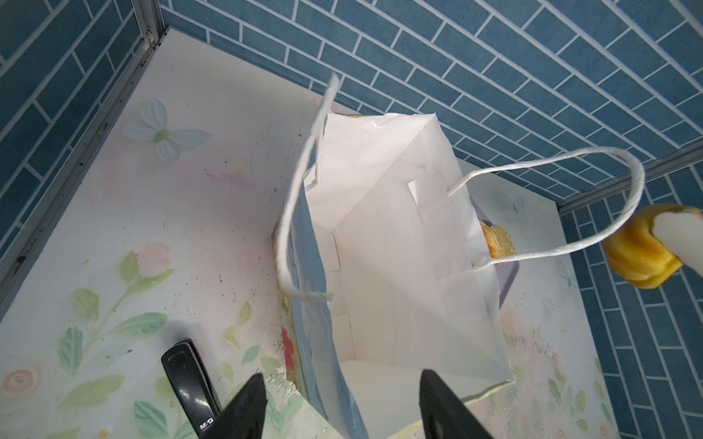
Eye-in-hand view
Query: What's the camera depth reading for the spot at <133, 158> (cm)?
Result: Roughly 37.5cm
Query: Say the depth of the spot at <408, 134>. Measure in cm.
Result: Roughly 21.8cm
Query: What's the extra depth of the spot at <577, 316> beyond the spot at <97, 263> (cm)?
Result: Roughly 34.4cm
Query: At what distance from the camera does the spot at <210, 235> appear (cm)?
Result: Roughly 37.6cm
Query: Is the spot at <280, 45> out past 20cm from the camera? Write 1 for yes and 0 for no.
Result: 1
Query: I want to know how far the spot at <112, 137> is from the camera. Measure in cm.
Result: Roughly 37.7cm
